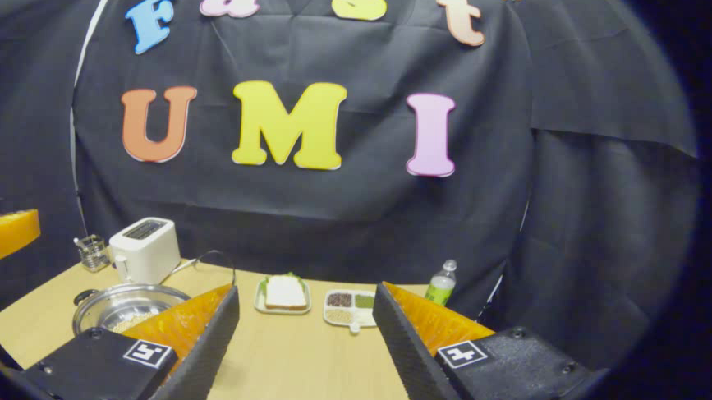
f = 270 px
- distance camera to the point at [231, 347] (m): 0.449
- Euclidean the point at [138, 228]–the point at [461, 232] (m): 1.085
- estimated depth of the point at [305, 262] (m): 0.890
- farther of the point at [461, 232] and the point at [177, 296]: point at [461, 232]
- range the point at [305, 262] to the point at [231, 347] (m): 0.465
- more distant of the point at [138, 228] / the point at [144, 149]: point at [144, 149]
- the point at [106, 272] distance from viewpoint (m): 0.500
